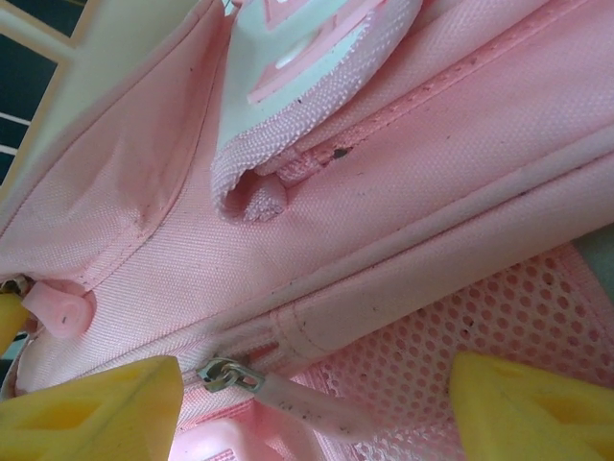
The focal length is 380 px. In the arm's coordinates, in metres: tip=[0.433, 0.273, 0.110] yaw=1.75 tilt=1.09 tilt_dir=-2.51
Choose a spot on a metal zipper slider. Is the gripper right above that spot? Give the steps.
Metal zipper slider: pixel (225, 373)
Going straight down, the gripper lands at: (343, 378)
Error right in the picture: about -0.019 m
Error up in the picture: about 0.001 m
Picture right, in the arm's axes = (cos(yaw), sin(yaw)) = (cos(1.75), sin(1.75)) = (-0.178, 0.984)
Picture up, in the arm's axes = (-sin(yaw), cos(yaw)) = (-0.984, -0.178)
Move = error right * picture right + error up * picture up = -0.019 * (-0.178, 0.984) + 0.001 * (-0.984, -0.178) = (0.002, -0.019) m
Goal = tip + move = (0.433, 0.273) + (0.002, -0.019) = (0.435, 0.254) m
Length of the move = sqrt(0.002^2 + (-0.019)^2) = 0.019 m
Lined up (within 0.02 m)? 0.019 < 0.02, so yes
